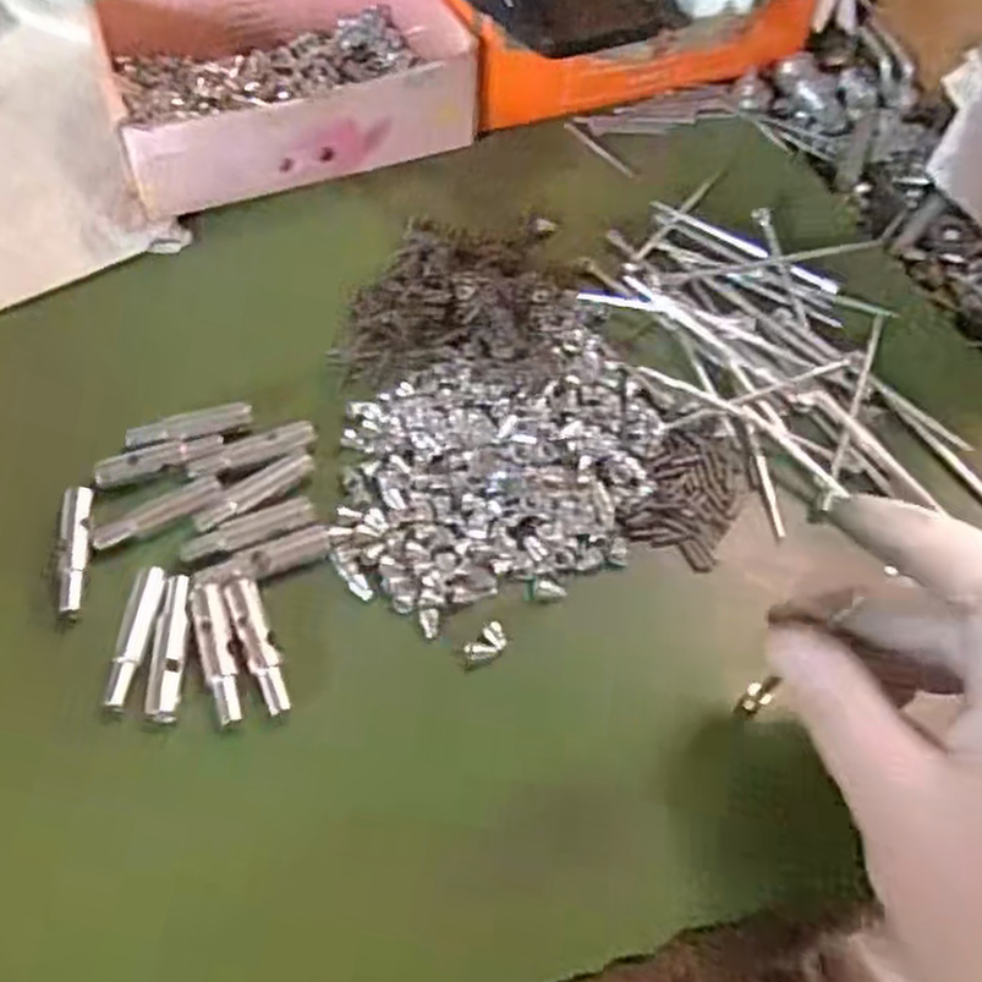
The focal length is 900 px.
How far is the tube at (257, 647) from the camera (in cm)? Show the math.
Edge pixels: (234, 577), (282, 716)
Real span ≈ 5.2 cm
Span in the image = √((282 − 234)² + (716 − 577)²) = 147 px
Depth = focal length × real span ÷ span in the image = 900 × 5.2 ÷ 147 = 31.8 cm
